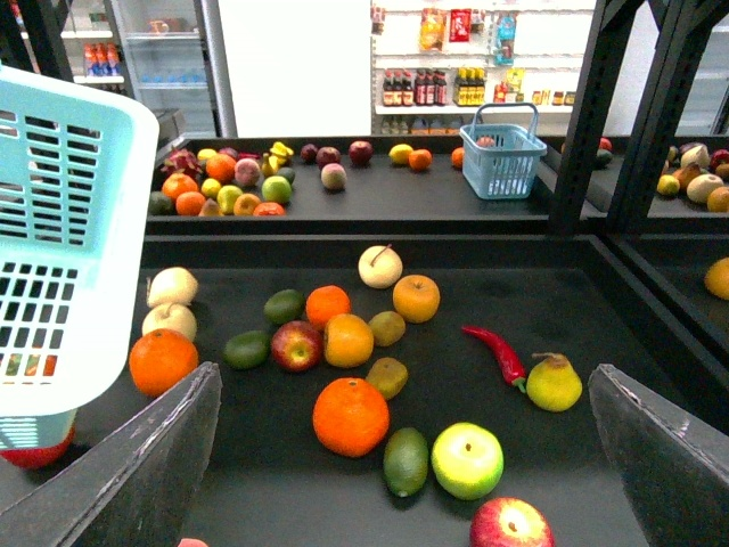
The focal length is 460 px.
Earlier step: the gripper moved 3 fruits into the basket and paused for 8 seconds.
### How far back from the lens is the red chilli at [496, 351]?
That's 75.5 centimetres.

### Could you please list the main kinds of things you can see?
Fruit, a chilli, plastic baskets, bottles, snack packets, shelves and gripper jaws.

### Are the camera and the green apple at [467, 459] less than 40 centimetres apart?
no

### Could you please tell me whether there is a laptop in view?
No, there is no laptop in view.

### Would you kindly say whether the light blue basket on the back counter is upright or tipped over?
The light blue basket on the back counter is upright.

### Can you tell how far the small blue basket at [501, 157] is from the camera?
The depth is 131.6 centimetres.

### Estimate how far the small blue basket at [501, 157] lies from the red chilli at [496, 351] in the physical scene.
roughly 75.6 centimetres

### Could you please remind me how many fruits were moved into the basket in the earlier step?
The gripper moved 3 fruits into the basket.

